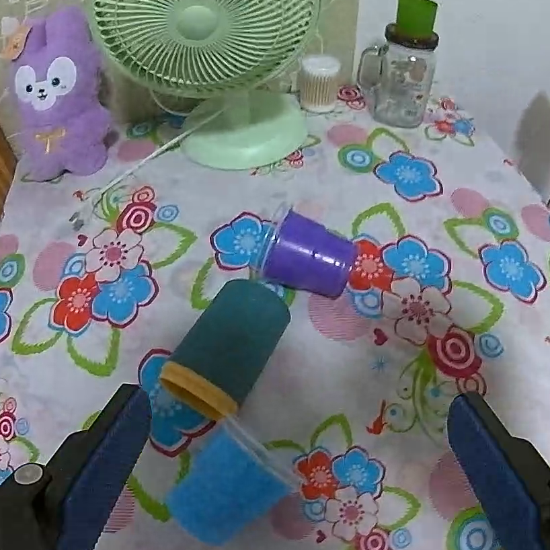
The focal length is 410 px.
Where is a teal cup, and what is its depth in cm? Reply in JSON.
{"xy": [226, 339], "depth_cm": 30.8}
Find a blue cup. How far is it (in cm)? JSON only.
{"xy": [226, 494], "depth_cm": 23.5}
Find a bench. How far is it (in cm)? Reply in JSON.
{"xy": [427, 185], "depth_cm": 48.6}
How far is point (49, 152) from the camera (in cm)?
45.4
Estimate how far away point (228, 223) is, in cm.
44.7
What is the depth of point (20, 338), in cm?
35.8
